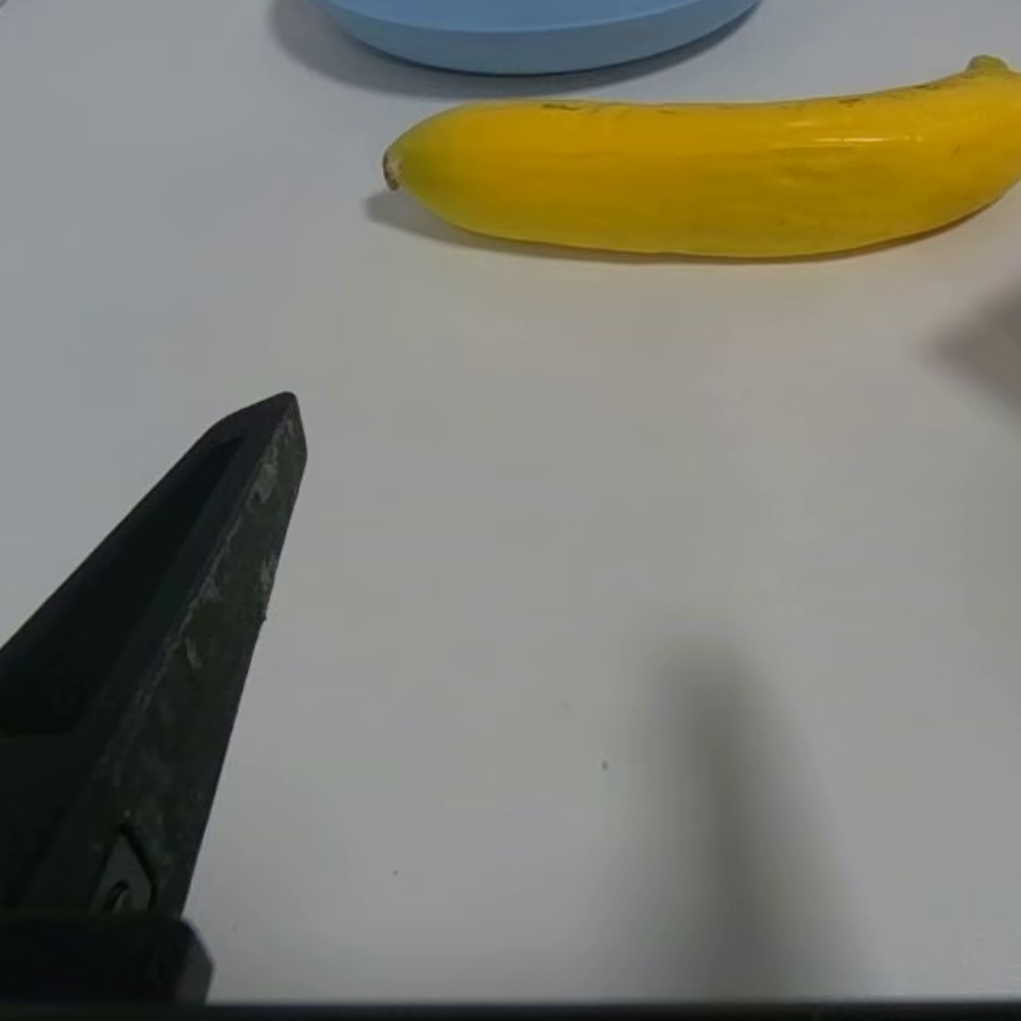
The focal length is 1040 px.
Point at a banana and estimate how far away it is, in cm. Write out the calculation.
Position in the image: (802, 177)
Opposite edges: (711, 104), (725, 256)
Span in the image = √((725 - 711)² + (256 - 104)²) = 153 px
True span ≈ 4.0 cm
Distance from the camera = focal length · true span / span in the image = 1040 · 4.0 / 153 = 27.2 cm
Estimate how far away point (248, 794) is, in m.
0.187
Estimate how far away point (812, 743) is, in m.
0.187
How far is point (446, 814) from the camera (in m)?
0.182
